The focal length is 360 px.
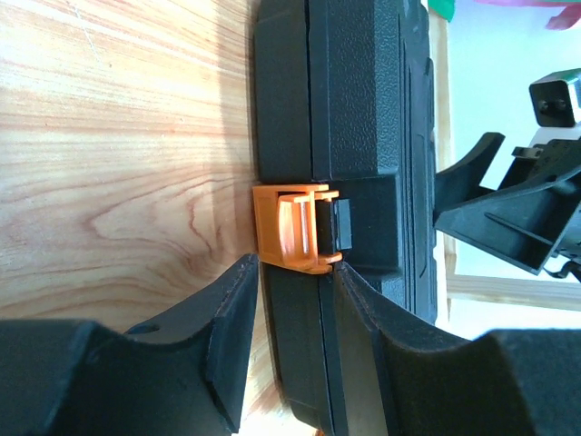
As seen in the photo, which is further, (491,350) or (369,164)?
(369,164)

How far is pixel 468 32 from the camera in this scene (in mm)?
628

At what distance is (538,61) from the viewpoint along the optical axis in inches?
23.40

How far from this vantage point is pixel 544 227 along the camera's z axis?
0.25 m

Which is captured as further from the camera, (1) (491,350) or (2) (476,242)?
(2) (476,242)

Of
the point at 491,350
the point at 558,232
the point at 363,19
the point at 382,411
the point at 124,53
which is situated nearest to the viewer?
the point at 491,350

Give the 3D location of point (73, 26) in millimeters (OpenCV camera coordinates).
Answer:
(-62, -54, 97)

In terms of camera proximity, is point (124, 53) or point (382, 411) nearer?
point (382, 411)

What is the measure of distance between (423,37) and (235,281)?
18.4 cm

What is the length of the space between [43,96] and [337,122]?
0.327ft

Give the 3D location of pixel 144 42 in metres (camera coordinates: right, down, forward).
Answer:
(-0.051, -0.060, 0.117)

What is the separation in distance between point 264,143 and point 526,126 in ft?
2.08

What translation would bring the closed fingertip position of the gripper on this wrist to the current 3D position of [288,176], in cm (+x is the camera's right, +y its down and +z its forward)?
(-0.3, -3.9, 1.1)

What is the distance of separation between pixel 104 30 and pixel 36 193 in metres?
0.05

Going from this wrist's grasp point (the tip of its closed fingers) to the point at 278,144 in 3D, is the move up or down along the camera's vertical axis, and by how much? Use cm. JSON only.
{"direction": "up", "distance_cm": 5.3}

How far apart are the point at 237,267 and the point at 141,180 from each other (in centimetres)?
4.4

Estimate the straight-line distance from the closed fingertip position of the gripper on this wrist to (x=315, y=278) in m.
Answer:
0.02

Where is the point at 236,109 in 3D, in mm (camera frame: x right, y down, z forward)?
(-27, -51, 162)

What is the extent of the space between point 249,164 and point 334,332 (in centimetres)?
8.8

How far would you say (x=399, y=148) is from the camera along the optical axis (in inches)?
5.95

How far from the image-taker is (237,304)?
0.10 m

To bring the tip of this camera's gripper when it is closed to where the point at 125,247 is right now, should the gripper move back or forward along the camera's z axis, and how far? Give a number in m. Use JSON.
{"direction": "back", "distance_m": 0.038}

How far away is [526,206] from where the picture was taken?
0.810 ft

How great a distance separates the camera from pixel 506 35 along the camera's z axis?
1.991 feet

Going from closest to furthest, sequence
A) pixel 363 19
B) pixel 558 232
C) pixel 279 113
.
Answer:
pixel 363 19 → pixel 279 113 → pixel 558 232

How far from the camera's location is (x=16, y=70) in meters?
0.09

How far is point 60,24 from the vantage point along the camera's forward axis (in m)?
0.09
